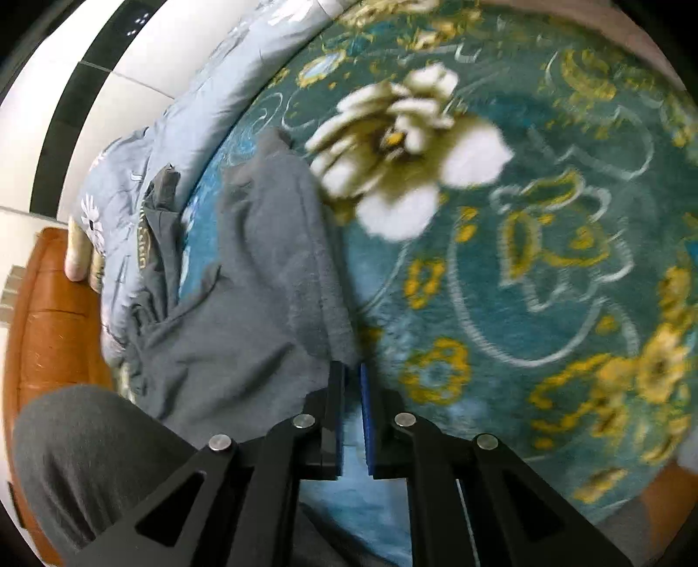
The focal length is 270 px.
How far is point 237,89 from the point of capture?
288 millimetres

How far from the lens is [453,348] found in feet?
0.40

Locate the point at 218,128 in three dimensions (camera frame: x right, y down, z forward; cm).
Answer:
(-19.9, -26.2, 31.5)

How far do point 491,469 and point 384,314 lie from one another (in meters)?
0.10

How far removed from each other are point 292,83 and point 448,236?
0.31 metres

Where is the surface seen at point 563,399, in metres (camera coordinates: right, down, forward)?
(0.098, 0.045, 0.085)

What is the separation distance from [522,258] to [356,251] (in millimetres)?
95

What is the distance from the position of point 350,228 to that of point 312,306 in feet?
0.18

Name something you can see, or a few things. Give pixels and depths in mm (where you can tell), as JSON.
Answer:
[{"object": "grey-clothed leg", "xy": [87, 458]}, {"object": "blanket", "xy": [524, 262], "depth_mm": 106}, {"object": "brown wooden headboard", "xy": [48, 314]}]

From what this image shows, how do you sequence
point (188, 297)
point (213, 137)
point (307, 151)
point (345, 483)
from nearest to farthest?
point (345, 483) → point (307, 151) → point (188, 297) → point (213, 137)

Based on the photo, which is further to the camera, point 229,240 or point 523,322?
point 229,240

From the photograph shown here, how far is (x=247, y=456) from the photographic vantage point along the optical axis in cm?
6.5

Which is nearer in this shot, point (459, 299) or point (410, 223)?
point (459, 299)

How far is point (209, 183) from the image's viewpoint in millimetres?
334

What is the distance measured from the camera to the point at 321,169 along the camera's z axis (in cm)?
19.0

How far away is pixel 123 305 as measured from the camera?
452 millimetres

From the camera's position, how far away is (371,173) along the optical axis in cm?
16.2

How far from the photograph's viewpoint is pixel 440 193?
0.14m
